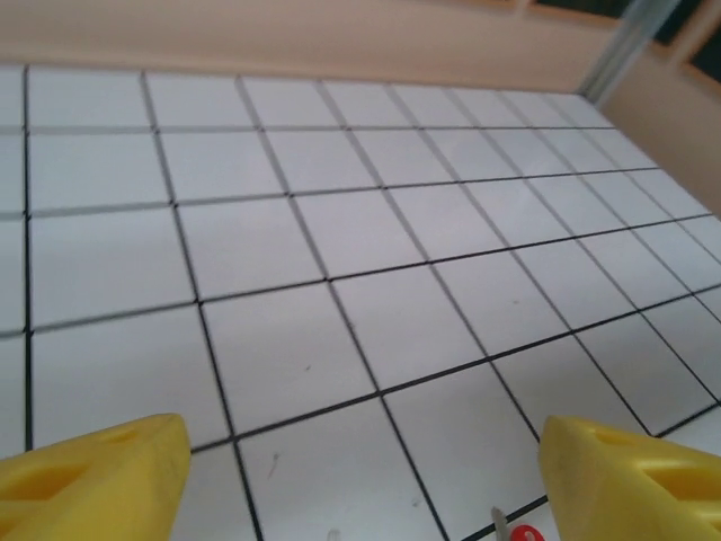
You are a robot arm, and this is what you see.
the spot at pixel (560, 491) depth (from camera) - 8.6 cm
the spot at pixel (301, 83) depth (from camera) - 53.9 cm
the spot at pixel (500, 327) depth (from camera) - 37.5 cm
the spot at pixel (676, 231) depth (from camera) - 55.9 cm
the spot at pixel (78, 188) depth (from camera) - 34.6 cm
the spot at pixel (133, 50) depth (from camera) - 48.2 cm
